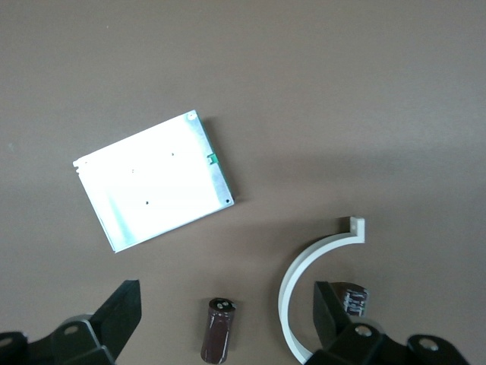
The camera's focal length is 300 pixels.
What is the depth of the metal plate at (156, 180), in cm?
29.3
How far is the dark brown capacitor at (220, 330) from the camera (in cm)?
32.6
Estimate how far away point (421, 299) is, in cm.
33.6
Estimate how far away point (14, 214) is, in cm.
32.6
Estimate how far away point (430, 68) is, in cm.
31.6
